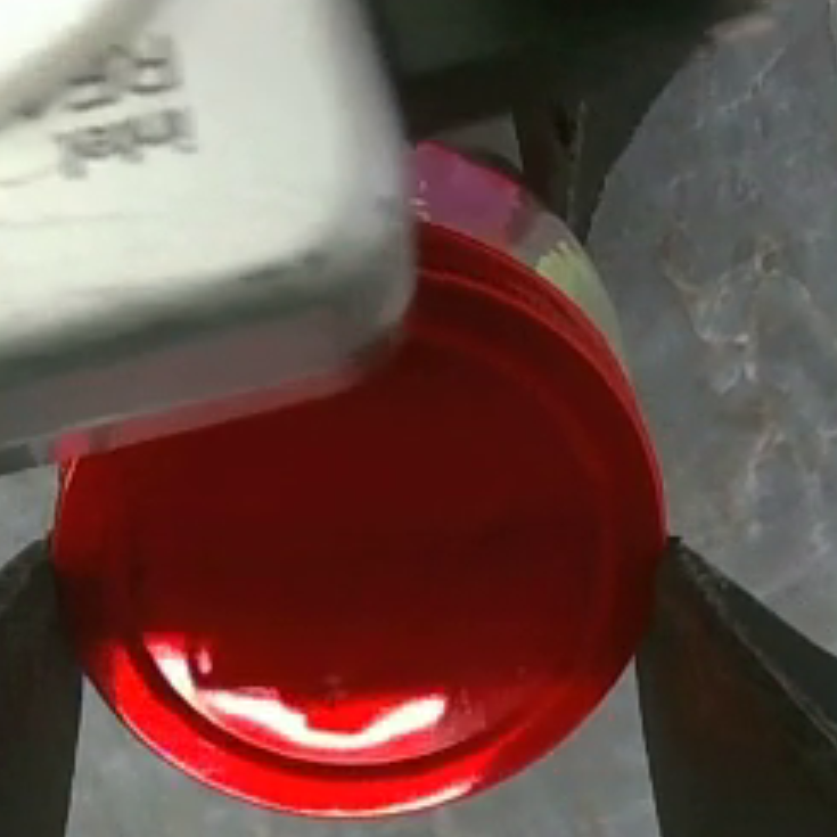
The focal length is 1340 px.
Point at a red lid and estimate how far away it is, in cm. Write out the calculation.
Pixel: (357, 599)
Edges: (134, 727), (631, 389)
Span in the image = sqrt((631 - 134)**2 + (727 - 389)**2) = 601 px
Physical span ~ 6.1 cm
Distance = focal length * physical span / span in the image = 1340 * 6.1 / 601 = 13.6 cm
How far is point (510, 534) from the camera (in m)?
0.13
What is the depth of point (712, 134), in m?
0.26
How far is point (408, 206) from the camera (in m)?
0.06
